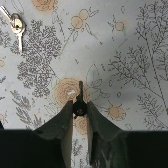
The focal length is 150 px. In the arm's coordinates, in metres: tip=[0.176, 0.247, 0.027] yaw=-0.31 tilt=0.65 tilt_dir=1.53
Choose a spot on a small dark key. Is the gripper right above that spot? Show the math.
Small dark key: pixel (80, 94)
Where the gripper would land: (82, 101)
Error right in the picture ≈ -0.003 m
Error up in the picture ≈ 0.004 m
Picture right, in the arm's axes = (cos(yaw), sin(yaw)) = (cos(-0.31), sin(-0.31)) = (0.952, -0.305)
Picture up, in the arm's axes = (-sin(yaw), cos(yaw)) = (0.305, 0.952)
Move = error right × picture right + error up × picture up = -0.003 × (0.952, -0.305) + 0.004 × (0.305, 0.952) = (-0.002, 0.005) m
Target = tip + move = (0.176, 0.247) + (-0.002, 0.005) = (0.174, 0.252) m
Length of the move = √((-0.002)² + 0.005²) = 0.005 m
Lined up (within 0.02 m)? 0.005 < 0.02, so yes
